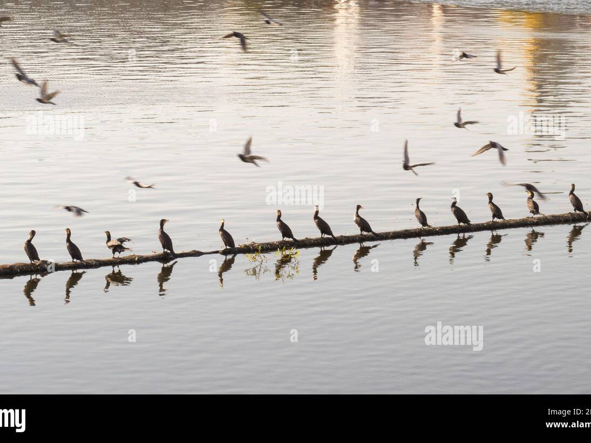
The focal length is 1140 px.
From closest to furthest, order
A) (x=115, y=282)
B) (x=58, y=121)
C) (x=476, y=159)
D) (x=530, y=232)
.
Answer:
(x=115, y=282) < (x=530, y=232) < (x=476, y=159) < (x=58, y=121)

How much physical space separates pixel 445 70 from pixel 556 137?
2522 centimetres

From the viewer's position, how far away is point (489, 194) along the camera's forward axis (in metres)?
36.5

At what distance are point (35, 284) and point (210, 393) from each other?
9425 millimetres

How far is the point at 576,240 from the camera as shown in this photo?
35.5 metres

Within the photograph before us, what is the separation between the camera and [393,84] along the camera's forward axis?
72.6 m

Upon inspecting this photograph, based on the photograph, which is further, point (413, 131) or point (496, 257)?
point (413, 131)

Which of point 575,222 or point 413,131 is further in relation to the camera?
point 413,131

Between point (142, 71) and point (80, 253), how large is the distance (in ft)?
153

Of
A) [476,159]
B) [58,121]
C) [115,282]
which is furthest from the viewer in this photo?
[58,121]

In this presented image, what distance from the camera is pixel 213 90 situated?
6868 centimetres

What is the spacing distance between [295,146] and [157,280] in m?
21.8

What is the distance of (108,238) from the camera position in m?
32.7

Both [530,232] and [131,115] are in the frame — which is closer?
[530,232]

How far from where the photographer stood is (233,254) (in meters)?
33.2

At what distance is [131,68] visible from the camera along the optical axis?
78055 mm

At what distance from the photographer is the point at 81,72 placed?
7618 centimetres

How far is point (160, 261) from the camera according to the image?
32.4m

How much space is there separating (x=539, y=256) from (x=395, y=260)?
4317mm

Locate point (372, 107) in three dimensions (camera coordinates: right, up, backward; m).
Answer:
(4.29, 6.33, -63.41)

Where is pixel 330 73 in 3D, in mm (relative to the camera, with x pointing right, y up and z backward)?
(2353, 10076, -77752)

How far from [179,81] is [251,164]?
2485cm

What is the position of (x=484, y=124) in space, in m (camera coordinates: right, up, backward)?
(9.55, 4.87, -57.51)
